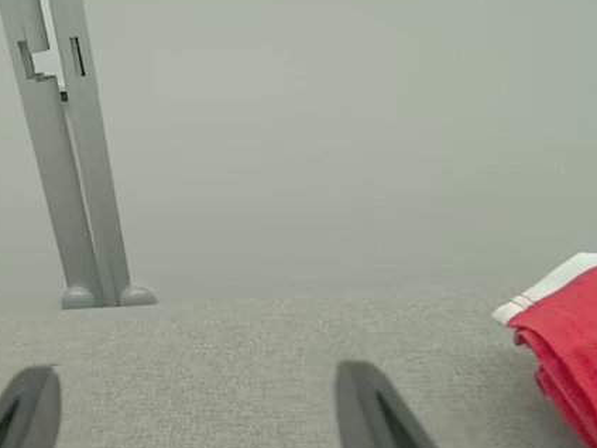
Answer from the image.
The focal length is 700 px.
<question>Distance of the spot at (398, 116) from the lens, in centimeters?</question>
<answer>69.1 cm</answer>
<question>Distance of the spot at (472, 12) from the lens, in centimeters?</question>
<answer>66.3 cm</answer>
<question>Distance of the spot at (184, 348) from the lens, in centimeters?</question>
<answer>38.8 cm</answer>
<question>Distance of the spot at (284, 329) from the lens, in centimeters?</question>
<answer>40.9 cm</answer>
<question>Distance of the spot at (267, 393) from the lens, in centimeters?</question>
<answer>34.1 cm</answer>
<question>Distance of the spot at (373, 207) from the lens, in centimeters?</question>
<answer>72.4 cm</answer>
